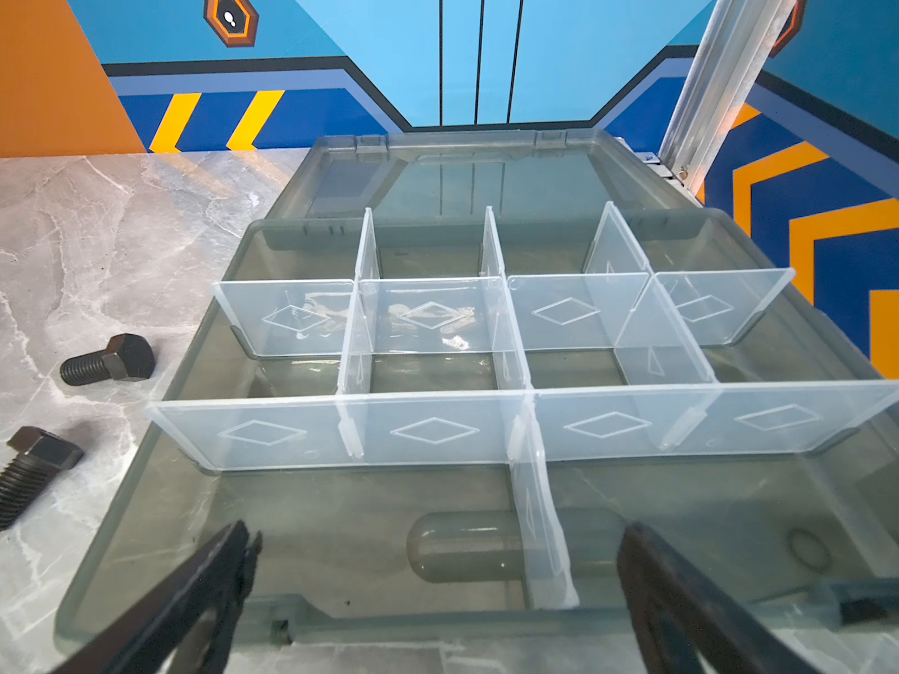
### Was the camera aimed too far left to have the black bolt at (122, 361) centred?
No

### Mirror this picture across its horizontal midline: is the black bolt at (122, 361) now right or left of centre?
Left

